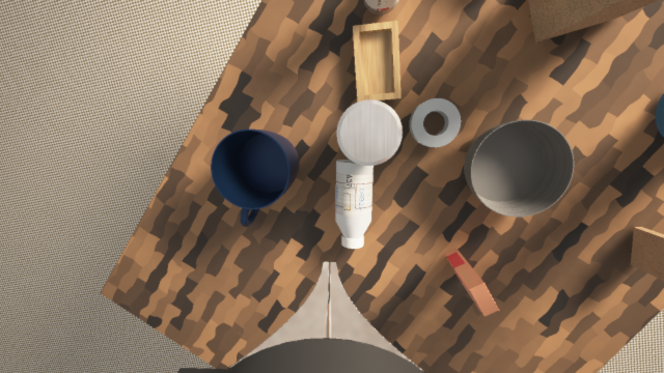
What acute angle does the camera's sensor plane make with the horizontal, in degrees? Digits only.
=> 11
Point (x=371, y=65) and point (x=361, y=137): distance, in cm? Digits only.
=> 15
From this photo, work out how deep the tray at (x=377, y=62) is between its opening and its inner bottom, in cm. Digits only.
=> 1
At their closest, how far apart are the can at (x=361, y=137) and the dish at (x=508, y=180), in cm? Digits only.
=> 10
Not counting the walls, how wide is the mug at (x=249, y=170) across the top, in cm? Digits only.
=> 9
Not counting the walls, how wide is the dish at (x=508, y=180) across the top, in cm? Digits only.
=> 11
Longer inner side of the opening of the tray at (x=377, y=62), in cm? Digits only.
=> 8
